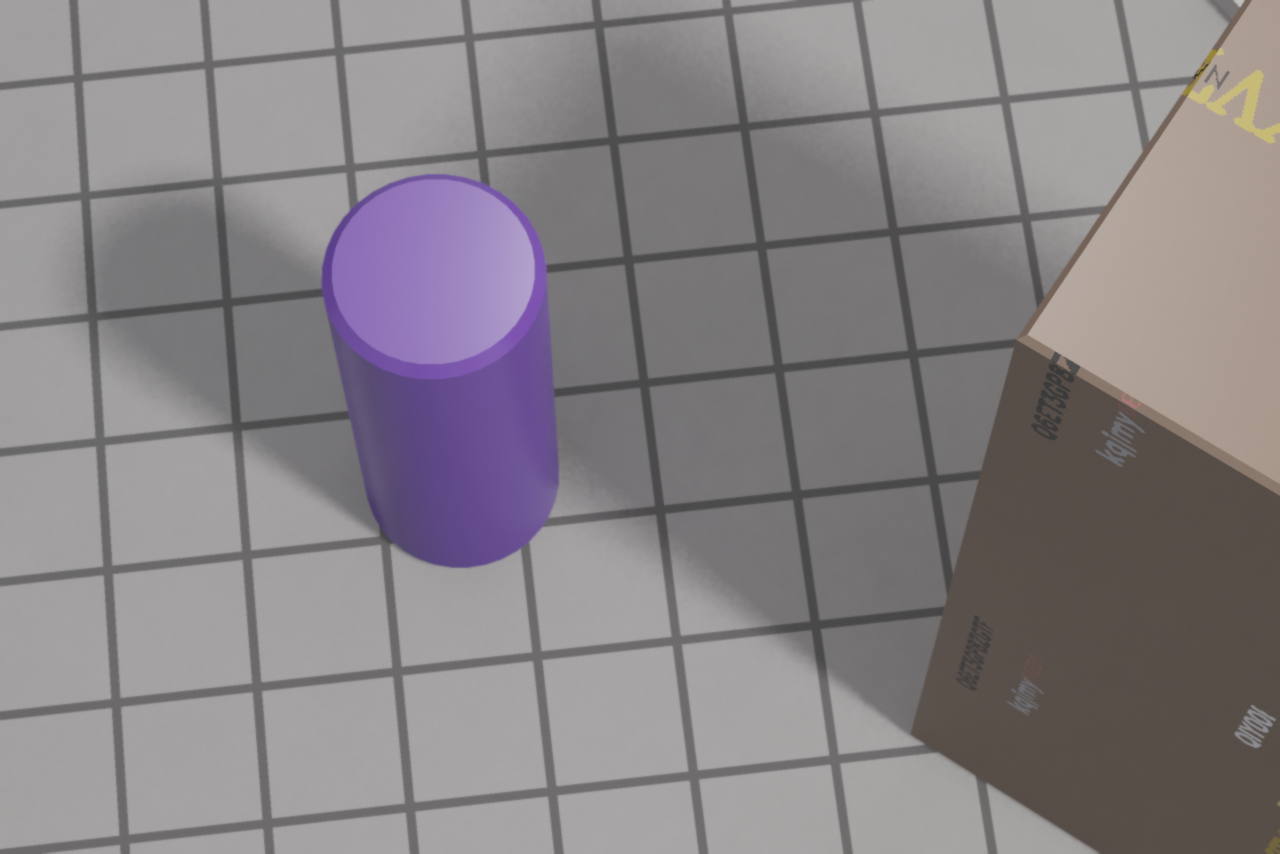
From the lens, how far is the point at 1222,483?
35.2cm

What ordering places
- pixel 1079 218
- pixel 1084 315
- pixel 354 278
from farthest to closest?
1. pixel 1079 218
2. pixel 354 278
3. pixel 1084 315

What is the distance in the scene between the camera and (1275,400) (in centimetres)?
34.9

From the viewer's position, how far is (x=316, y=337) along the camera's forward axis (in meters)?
0.52

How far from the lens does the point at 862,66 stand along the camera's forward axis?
533 mm

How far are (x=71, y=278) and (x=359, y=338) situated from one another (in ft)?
0.34

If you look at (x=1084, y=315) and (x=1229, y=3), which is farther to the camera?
(x=1229, y=3)

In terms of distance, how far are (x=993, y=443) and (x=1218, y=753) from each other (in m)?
0.07

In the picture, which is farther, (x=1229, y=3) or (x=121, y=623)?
(x=1229, y=3)

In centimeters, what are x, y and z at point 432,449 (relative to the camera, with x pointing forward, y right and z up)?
(45.4, -2.8, -0.3)

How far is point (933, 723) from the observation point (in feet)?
1.57

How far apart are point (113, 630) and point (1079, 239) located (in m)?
0.16

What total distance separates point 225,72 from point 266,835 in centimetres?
12.6

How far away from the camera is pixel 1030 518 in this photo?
392 millimetres

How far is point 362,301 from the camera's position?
43.3 centimetres

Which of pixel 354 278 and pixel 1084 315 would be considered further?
pixel 354 278

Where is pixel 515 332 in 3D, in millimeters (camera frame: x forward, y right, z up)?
(432, -16, 12)

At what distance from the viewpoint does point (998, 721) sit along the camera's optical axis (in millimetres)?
462

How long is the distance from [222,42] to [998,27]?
0.411ft

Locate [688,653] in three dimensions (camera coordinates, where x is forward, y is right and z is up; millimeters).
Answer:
(497, 7, -34)

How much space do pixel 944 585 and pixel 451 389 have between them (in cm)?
10.1

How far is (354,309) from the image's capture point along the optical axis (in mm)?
433

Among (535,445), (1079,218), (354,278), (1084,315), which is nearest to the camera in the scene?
(1084,315)
